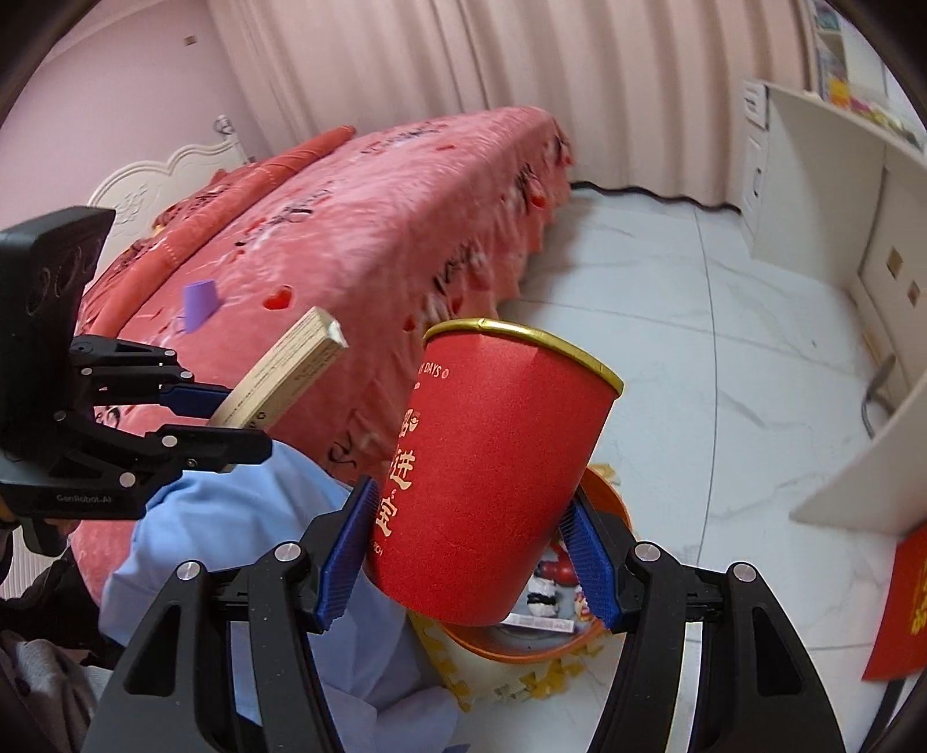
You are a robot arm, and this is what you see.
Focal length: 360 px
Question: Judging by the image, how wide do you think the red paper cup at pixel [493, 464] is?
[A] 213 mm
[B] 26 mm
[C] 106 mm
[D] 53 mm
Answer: [D] 53 mm

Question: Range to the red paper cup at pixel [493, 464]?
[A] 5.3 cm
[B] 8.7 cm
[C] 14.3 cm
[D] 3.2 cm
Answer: [B] 8.7 cm

